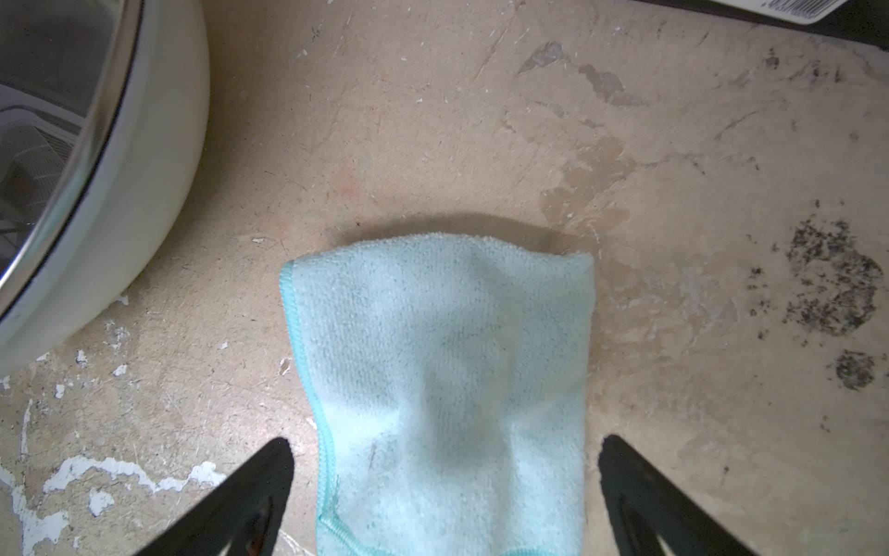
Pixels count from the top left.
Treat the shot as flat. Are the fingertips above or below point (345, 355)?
Below.
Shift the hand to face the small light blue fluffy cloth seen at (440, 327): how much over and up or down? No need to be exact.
Left 2 millimetres and up 4 millimetres.
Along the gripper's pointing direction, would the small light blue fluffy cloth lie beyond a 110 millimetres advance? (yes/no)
No.
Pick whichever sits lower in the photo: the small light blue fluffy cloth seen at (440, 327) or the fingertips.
The fingertips.
